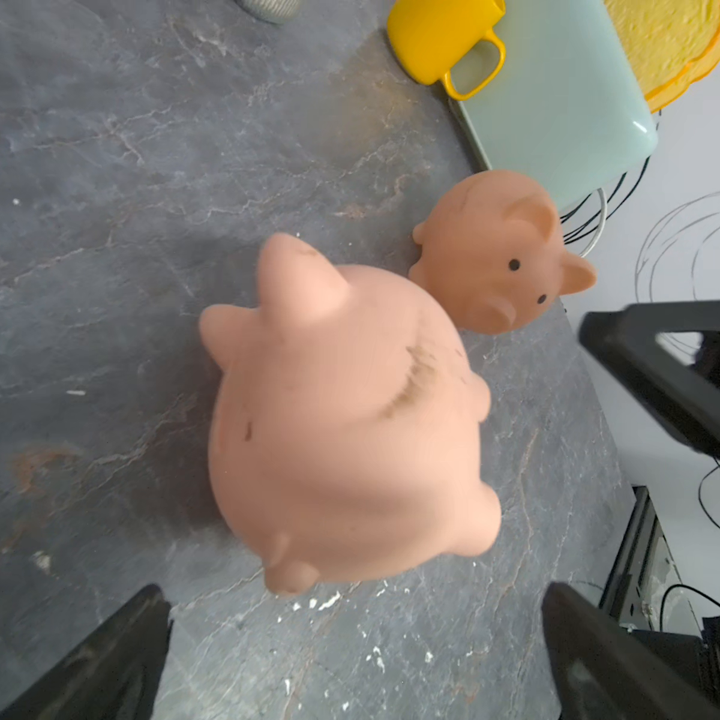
1. Break down the path from the hand to the pig at (341,423) into its three gripper-frame parts. No need to be exact.
The displacement from the fingertips to the pig at (341,423) in the end-effector frame is 0cm to the left, 2cm up and 3cm forward.
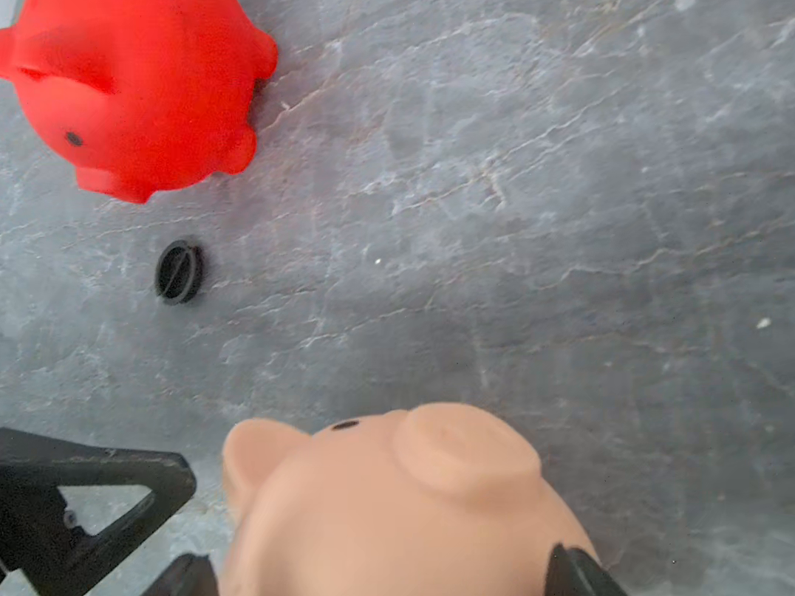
2. Break down the path from the hand to the red piggy bank into its three gripper-frame parts. No need to be exact.
The displacement from the fingertips to the red piggy bank in the end-effector frame is 10cm to the left, 8cm up and 16cm forward.
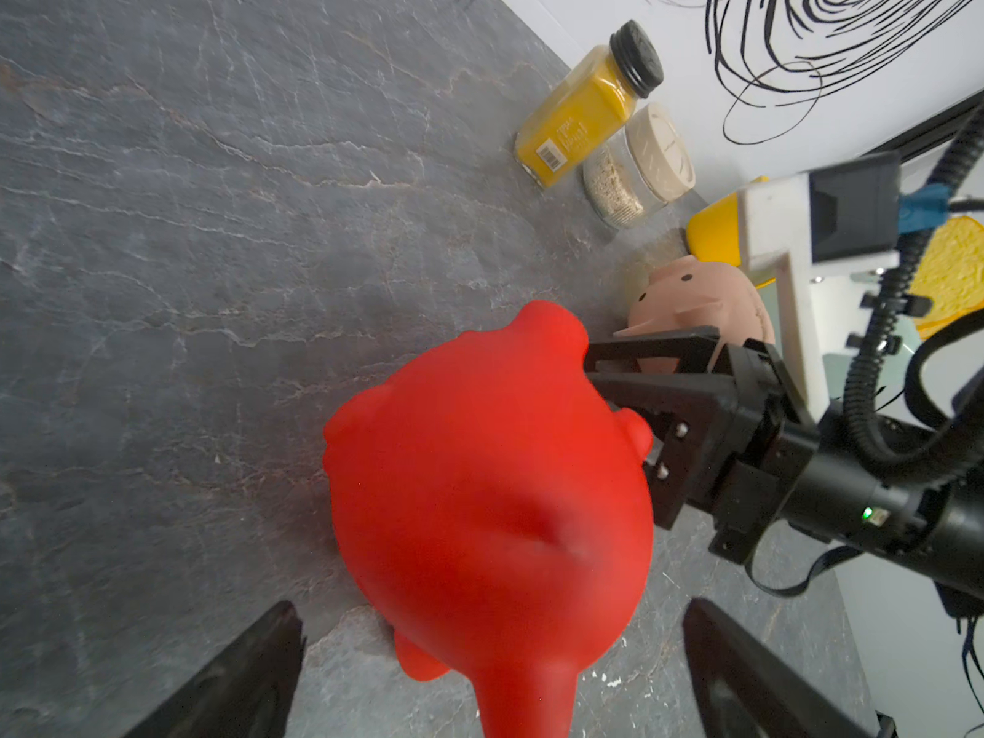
3. Break down the path from the hand to the yellow spice bottle at (581,109) into its three gripper-frame parts. No need to be exact.
The displacement from the fingertips to the yellow spice bottle at (581,109) in the end-effector frame is 6cm to the right, 11cm up and 27cm forward.
